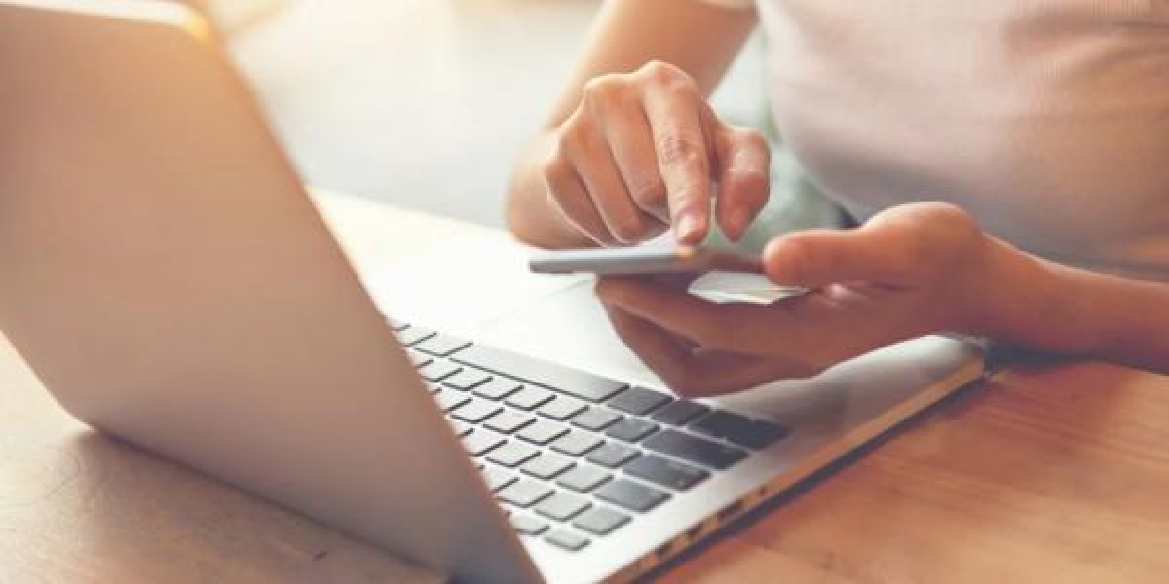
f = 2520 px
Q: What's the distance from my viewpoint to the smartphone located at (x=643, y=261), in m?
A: 1.153 m
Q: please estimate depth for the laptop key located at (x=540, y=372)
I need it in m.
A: 1.317 m
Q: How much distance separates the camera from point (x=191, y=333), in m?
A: 1.163 m
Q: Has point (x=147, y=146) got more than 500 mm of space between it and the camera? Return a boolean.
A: True
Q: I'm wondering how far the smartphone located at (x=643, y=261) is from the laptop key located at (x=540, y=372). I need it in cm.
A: 18.1 cm
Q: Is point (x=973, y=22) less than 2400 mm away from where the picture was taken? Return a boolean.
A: True
